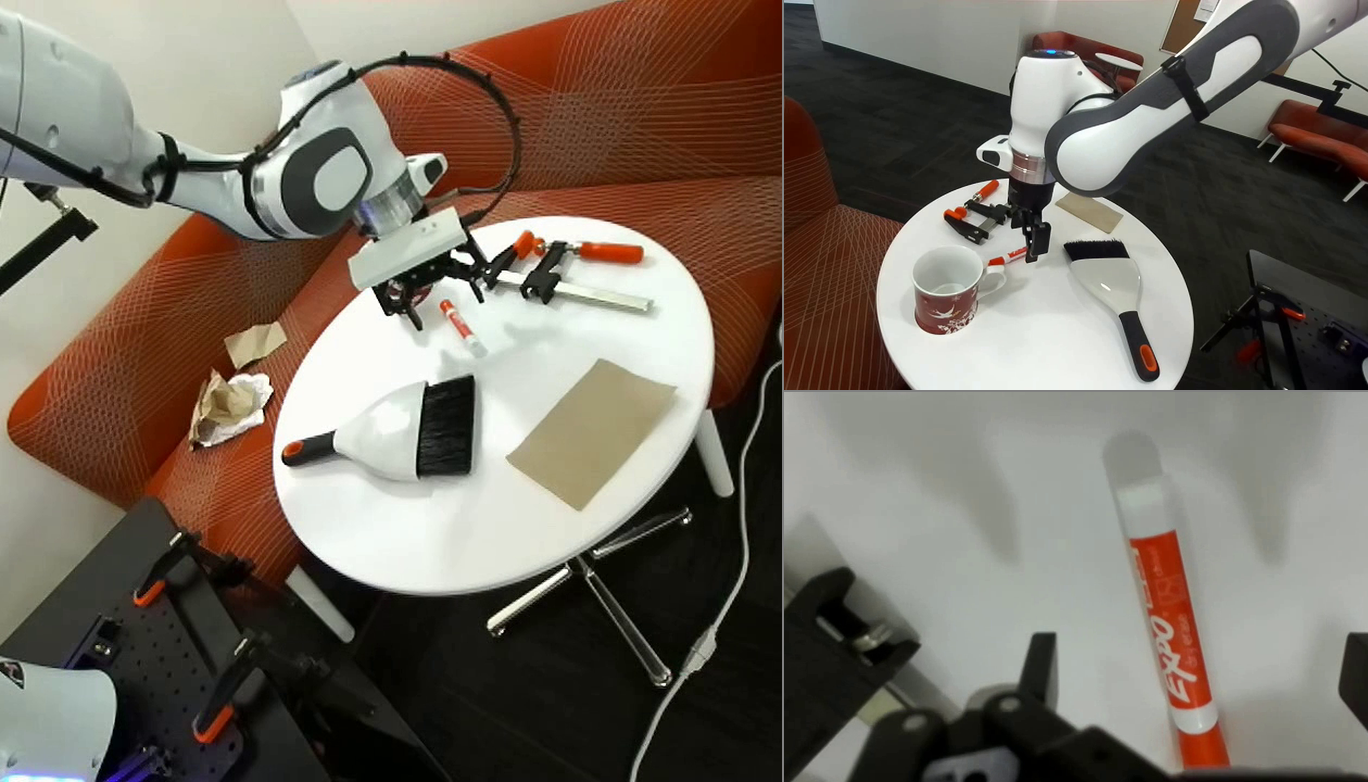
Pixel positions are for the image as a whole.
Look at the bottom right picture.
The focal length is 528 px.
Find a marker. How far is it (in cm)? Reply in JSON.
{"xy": [1173, 613], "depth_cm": 17.8}
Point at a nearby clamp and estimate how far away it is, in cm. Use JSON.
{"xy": [824, 660], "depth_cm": 17.5}
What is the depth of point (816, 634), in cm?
17.2
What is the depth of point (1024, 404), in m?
0.171
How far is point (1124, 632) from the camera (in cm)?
19.6
